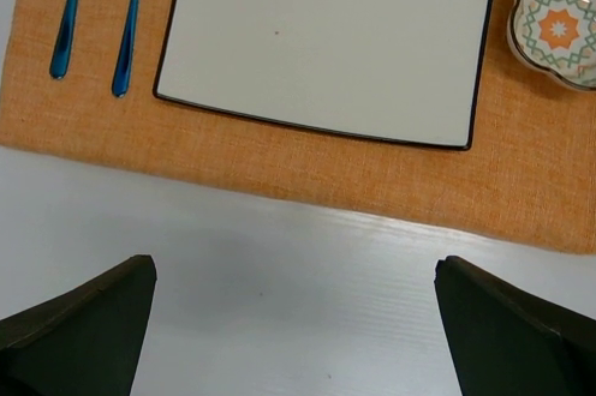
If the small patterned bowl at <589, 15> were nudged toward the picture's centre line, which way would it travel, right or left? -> left
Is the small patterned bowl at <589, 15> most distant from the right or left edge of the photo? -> left
